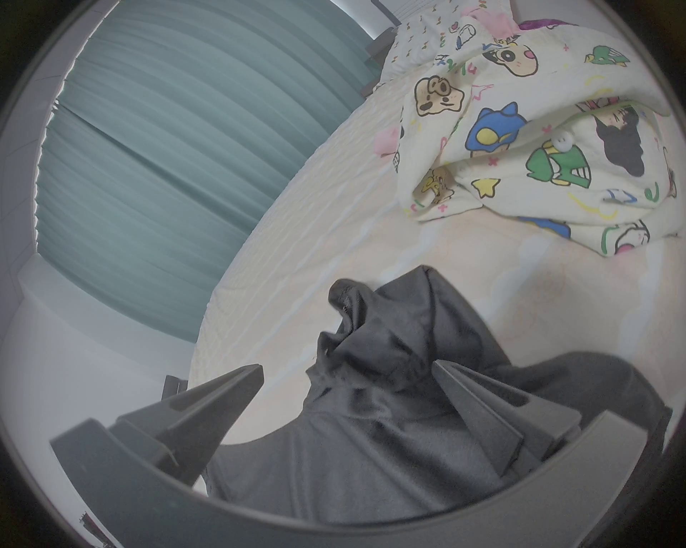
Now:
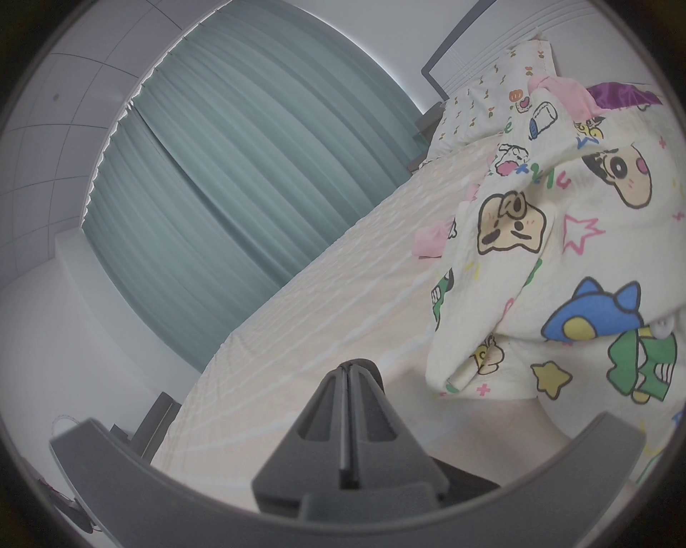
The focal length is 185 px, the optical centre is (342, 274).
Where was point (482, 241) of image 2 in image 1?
[420, 108]
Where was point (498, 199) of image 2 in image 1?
[426, 81]
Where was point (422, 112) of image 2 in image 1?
[373, 38]
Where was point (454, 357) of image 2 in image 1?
[414, 177]
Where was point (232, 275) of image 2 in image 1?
[199, 236]
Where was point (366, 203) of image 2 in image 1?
[322, 133]
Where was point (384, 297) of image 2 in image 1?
[356, 190]
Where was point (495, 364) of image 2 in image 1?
[448, 197]
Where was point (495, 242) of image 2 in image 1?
[429, 109]
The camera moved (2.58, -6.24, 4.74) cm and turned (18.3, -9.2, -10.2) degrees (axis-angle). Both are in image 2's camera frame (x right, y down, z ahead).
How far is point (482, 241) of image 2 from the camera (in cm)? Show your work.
Same point in image 1: (420, 108)
Lens distortion: too large to triangulate
Estimated depth ≈ 8.5 cm
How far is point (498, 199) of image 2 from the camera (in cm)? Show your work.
Same point in image 1: (426, 81)
Lens distortion: too large to triangulate
Estimated depth ≈ 7.4 cm
